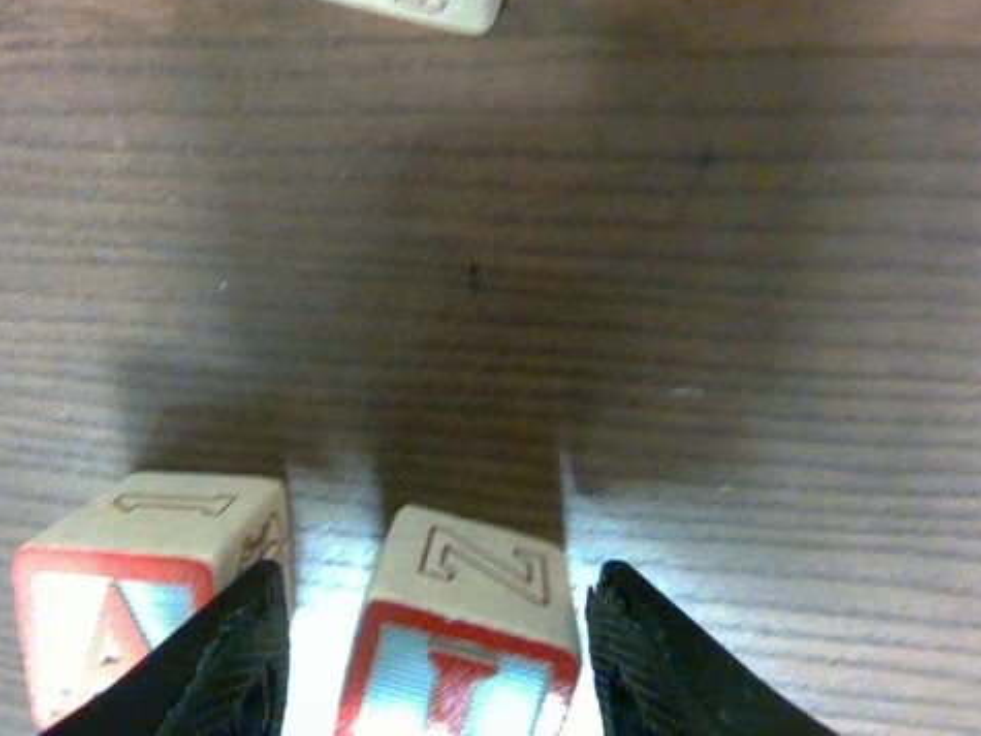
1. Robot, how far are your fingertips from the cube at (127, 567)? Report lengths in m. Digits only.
0.041
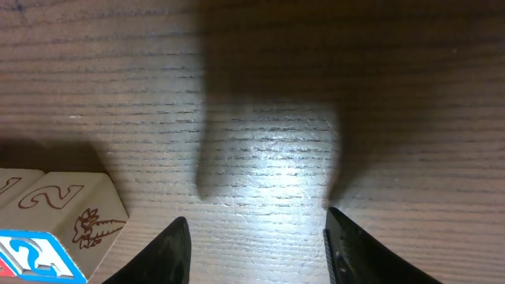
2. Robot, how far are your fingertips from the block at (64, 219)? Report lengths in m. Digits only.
0.063
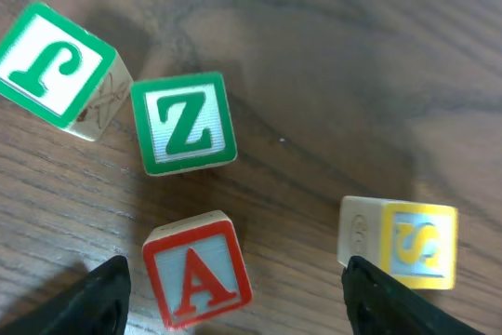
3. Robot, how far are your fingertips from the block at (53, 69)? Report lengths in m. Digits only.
0.083
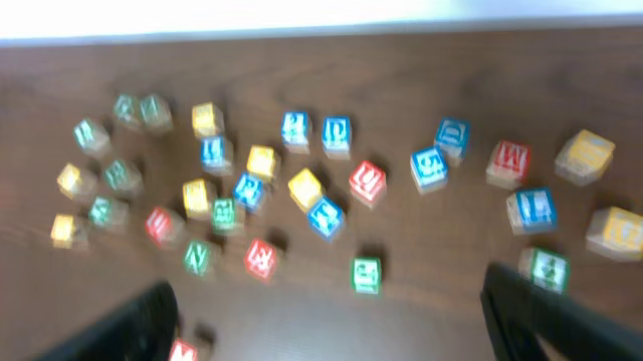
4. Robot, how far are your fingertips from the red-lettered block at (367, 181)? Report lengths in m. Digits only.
0.269
